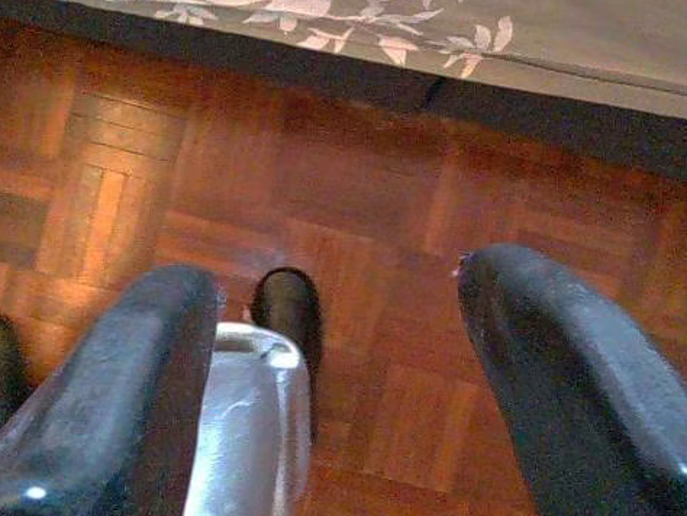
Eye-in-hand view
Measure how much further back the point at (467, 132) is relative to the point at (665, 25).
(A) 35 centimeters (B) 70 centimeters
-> A
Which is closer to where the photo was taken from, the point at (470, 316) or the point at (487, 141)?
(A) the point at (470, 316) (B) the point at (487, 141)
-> A
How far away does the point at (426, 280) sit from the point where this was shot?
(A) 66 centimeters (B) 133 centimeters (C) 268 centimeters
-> A
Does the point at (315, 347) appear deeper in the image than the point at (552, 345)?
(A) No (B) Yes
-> B
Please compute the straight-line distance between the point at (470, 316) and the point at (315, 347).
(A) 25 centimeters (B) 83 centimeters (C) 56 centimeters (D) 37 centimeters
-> C
